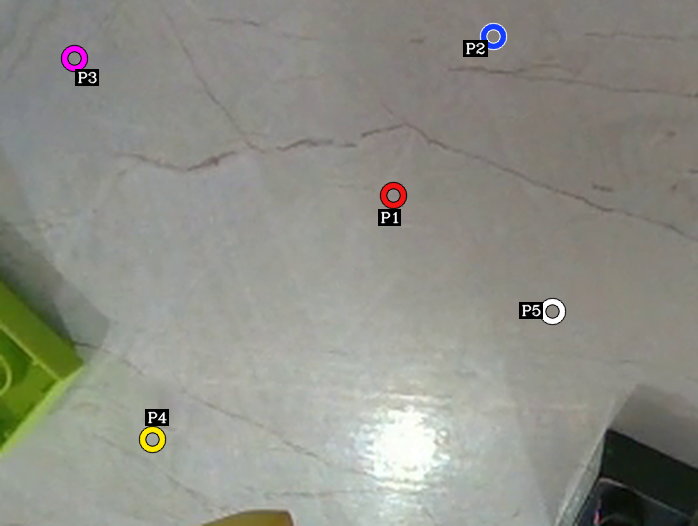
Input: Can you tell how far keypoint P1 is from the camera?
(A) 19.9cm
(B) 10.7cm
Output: (A) 19.9cm
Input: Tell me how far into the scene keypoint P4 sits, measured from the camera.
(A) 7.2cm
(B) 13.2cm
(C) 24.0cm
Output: (C) 24.0cm
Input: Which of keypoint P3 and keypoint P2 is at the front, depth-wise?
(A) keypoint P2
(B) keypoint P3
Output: (A) keypoint P2
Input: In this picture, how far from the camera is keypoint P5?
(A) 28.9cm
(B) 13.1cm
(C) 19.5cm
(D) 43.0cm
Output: (C) 19.5cm
